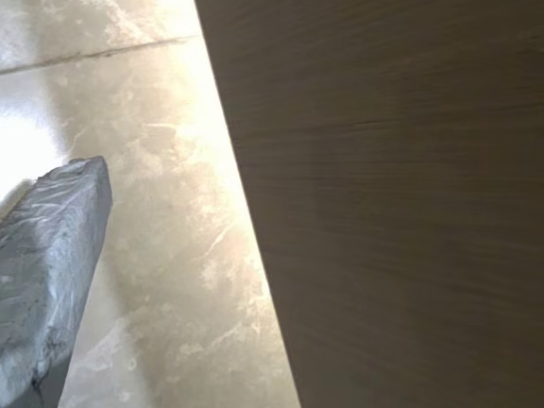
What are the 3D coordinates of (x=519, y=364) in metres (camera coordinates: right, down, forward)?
(0.103, 0.067, 0.249)

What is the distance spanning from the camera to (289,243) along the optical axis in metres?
0.388

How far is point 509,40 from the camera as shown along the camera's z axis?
20.9 cm

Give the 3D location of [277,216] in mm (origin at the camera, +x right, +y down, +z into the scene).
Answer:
(3, 9, 392)

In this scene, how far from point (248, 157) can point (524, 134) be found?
0.212m

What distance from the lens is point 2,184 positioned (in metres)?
0.537

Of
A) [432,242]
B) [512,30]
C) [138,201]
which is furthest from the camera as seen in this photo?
[138,201]

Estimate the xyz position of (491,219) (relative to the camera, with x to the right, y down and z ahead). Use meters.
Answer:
(0.087, 0.006, 0.239)

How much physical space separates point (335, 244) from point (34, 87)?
345 mm

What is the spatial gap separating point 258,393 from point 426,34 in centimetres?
51.4

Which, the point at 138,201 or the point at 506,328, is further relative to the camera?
the point at 138,201

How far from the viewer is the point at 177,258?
617 millimetres

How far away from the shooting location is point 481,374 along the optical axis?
0.272 metres

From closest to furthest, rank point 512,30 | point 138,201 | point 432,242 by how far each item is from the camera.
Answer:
1. point 512,30
2. point 432,242
3. point 138,201

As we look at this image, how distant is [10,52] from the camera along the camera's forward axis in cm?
53.8

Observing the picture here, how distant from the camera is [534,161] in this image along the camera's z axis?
0.214m

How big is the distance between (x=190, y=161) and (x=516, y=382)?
0.428m

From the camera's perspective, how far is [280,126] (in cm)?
35.4

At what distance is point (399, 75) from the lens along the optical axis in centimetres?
26.0

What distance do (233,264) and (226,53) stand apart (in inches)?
12.25

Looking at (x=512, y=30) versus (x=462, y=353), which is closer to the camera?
(x=512, y=30)

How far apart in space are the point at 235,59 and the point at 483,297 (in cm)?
20.6

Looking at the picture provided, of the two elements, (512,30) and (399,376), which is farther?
(399,376)
